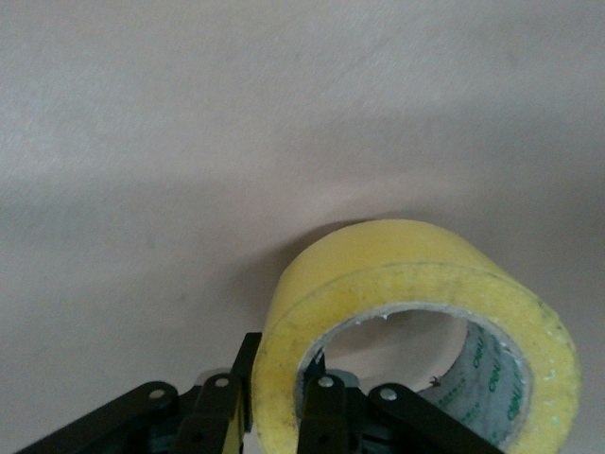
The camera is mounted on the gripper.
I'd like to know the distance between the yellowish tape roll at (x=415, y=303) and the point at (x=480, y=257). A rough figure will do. 4 cm
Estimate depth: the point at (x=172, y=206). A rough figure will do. 17 cm
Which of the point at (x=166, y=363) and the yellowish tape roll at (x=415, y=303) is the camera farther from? The point at (x=166, y=363)
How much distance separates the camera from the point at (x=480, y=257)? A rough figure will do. 13 cm
